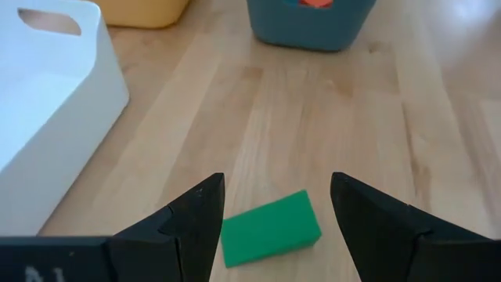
**From the wrist camera view, how far is the green block at x=274, y=229 from the fingertips? In cm, please. Reply in plain English.**
6.0 centimeters.

**From the wrist camera view, how far is the white bin at x=73, y=89 from the fingertips? In cm, please. Reply in plain English.**
15.4 centimeters.

